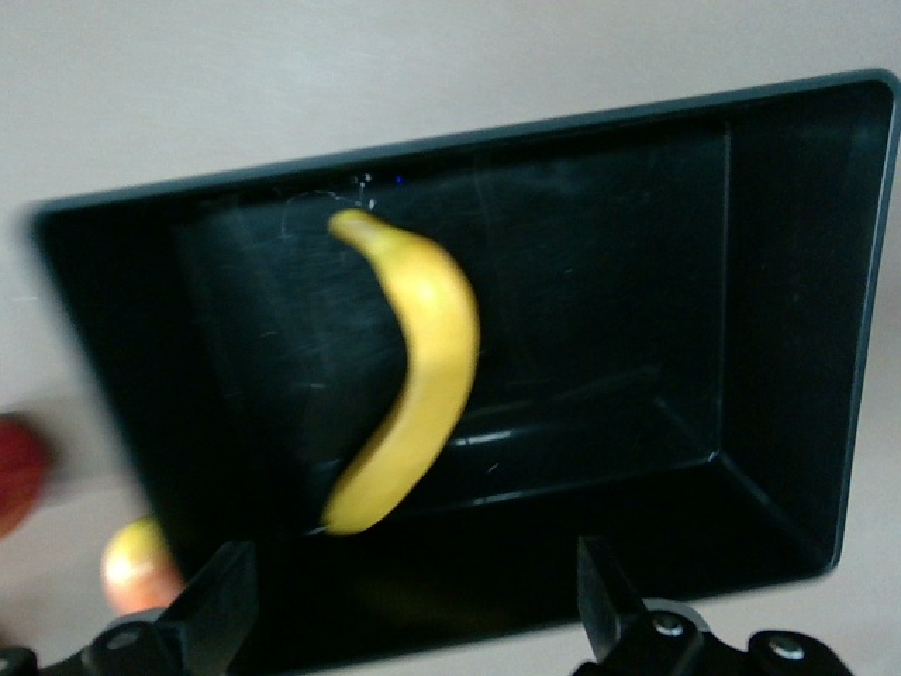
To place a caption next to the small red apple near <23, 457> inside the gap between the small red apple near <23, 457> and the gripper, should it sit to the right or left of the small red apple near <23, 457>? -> right
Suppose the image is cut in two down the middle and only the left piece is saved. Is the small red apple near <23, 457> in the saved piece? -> yes
